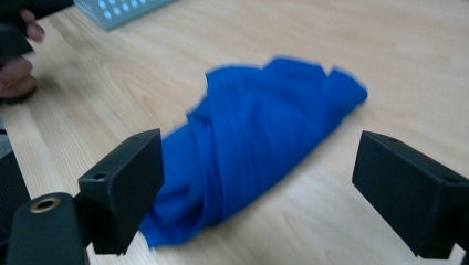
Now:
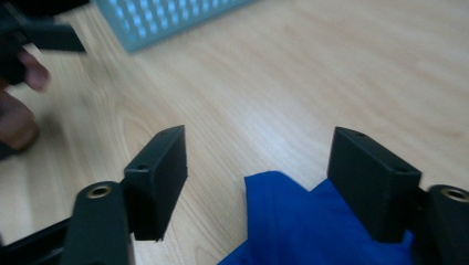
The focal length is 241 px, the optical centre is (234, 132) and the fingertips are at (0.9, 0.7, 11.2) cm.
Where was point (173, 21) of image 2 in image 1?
[141, 2]
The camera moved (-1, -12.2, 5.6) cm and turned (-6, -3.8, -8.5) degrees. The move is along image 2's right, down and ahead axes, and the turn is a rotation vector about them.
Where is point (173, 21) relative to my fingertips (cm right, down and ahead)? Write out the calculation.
In image 1: (141, 2)
Lens distortion: small
With the camera's turn undone = (141, 2) rotated by (6, 3.8, 8.5) degrees = (176, -41)
Parallax in y = -41 - 21 = -62 px
Pixels from centre = -41 - 132 = -173 px
Depth = (focal length * move down - pixels from centre * move ahead) / parallax = (241 * (-12.2) - (-173) * 5.6) / (-62) = (-2940.2 - (-968.8)) / (-62) = -1971.4 / (-62) = 31.8 cm
Right of the camera = (x - centre x) * depth / focal length = (173 - 234) * 31.8 / 241 = -8.0 cm
Down from the camera = (y - centre y) * depth / focal length = (21 - 132) * 31.8 / 241 = -14.6 cm
Offset = (right, down, depth) - fingertips = (-8.0, -14.6, 31.8) - (0.9, 0.7, 11.2) = (-8.9, -15.3, 20.6) cm
Would closing now pinch that exact spot? no
